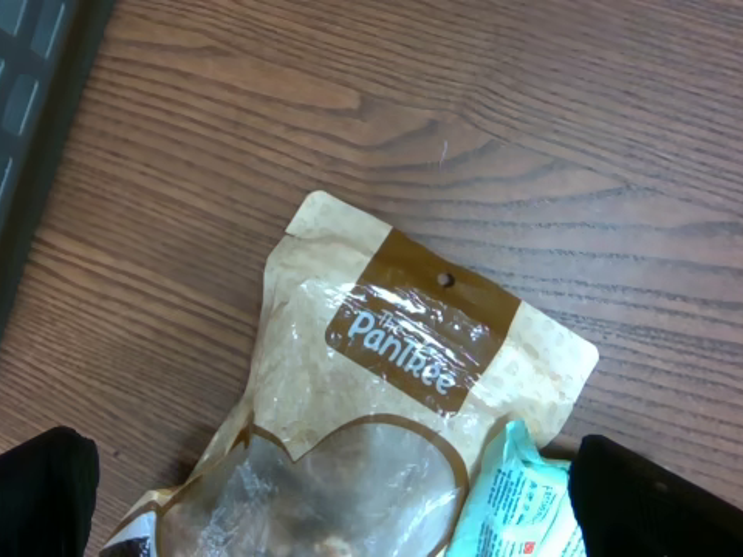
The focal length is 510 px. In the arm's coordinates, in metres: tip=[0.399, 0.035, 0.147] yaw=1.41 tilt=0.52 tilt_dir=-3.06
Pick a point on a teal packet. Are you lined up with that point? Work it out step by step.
Teal packet: pixel (517, 523)
Spot straight below the gripper: (364, 368)
Gap right in the image ≈ 0.064 m
Gap up in the image ≈ -0.061 m
Image right, in the arm's axes = (cos(yaw), sin(yaw)) = (cos(1.41), sin(1.41)) = (0.160, 0.987)
Image up, in the arm's axes = (-sin(yaw), cos(yaw)) = (-0.987, 0.160)
Move = gap right × image right + gap up × image up = 0.064 × (0.160, 0.987) + (-0.061) × (-0.987, 0.160) = (0.070, 0.053) m
New position = tip + move = (0.399, 0.035) + (0.070, 0.053) = (0.469, 0.088) m
Distance to move = √(0.070² + 0.053²) = 0.088 m
Lined up (within 0.02 m)? 0.088 ≥ 0.02, so no
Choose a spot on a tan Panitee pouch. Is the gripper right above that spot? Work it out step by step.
Tan Panitee pouch: pixel (407, 356)
Spot straight below the gripper: (364, 368)
Gap right in the image ≈ 0.018 m
Gap up in the image ≈ 0.006 m
Image right, in the arm's axes = (cos(yaw), sin(yaw)) = (cos(1.41), sin(1.41)) = (0.160, 0.987)
Image up, in the arm's axes = (-sin(yaw), cos(yaw)) = (-0.987, 0.160)
Move = gap right × image right + gap up × image up = 0.018 × (0.160, 0.987) + 0.006 × (-0.987, 0.160) = (-0.003, 0.019) m
New position = tip + move = (0.399, 0.035) + (-0.003, 0.019) = (0.396, 0.054) m
Distance to move = √((-0.003)² + 0.019²) = 0.019 m
Lined up (within 0.02 m)? 0.019 < 0.02, so yes
